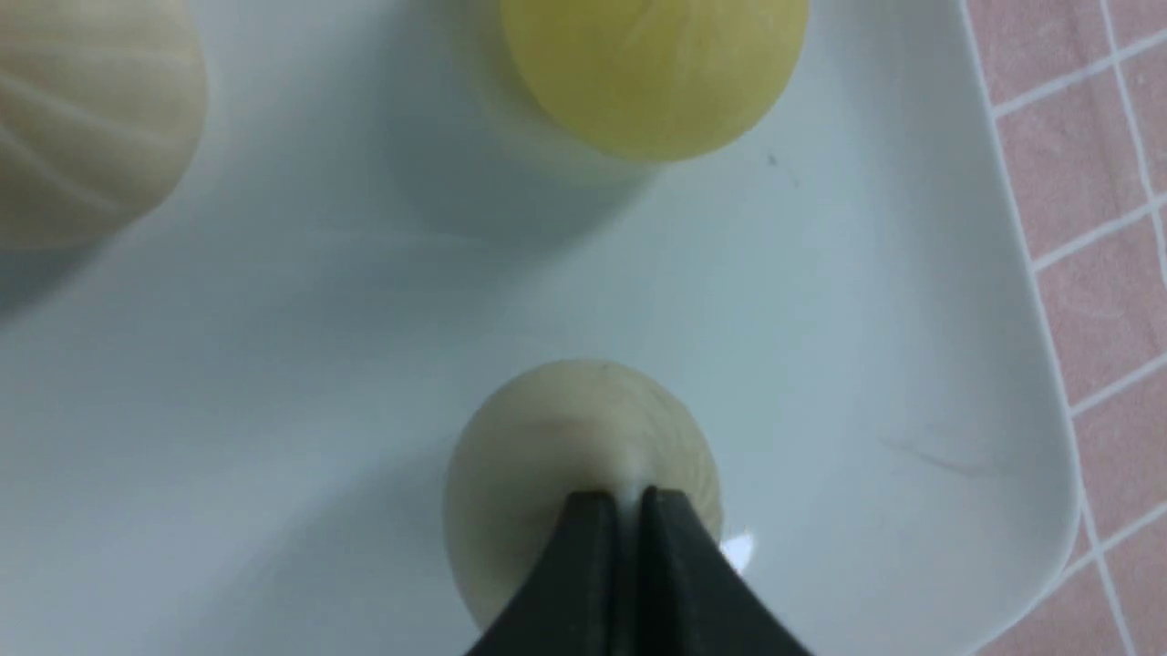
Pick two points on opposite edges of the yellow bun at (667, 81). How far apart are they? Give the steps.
Physical size ≈ 4.6 cm
Edges: (522, 81), (789, 81)
Apparent size = 789 - 522 = 267 px
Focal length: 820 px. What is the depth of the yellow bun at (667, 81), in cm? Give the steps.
Distance = focal length × physical size / apparent size = 820 × 4.6 / 267 = 14.1 cm
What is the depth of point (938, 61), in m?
0.194
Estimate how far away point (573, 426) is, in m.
0.123
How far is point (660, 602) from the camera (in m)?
0.088
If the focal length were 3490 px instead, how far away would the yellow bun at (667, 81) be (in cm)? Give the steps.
Distance = focal length × physical size / apparent size = 3490 × 4.6 / 267 = 60.1 cm
